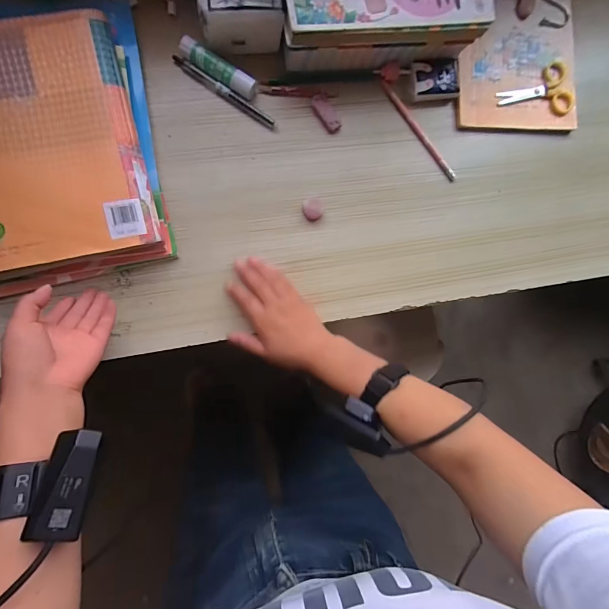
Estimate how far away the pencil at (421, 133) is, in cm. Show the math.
Edges: (381, 80), (454, 181)
Physical span across the view ≈ 17.1 cm
Apparent span = √((454 - 381)² + (181 - 80)²) = 125 px
Focal length ≈ 350 px
Depth = focal length × physical span / apparent span = 350 × 17.1 / 125 = 47.9 cm
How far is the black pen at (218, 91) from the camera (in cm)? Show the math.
Edges: (172, 57), (276, 127)
Physical span across the view ≈ 15.7 cm
Apparent span = √((276 - 172)² + (127 - 57)²) = 125 px
Depth = focal length × physical span / apparent span = 350 × 15.7 / 125 = 44.0 cm
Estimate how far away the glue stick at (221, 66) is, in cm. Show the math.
Edges: (179, 43), (256, 93)
Physical span across the view ≈ 11.4 cm
Apparent span = √((256 - 179)² + (93 - 43)²) = 92 px
Depth = focal length × physical span / apparent span = 350 × 11.4 / 92 = 43.4 cm
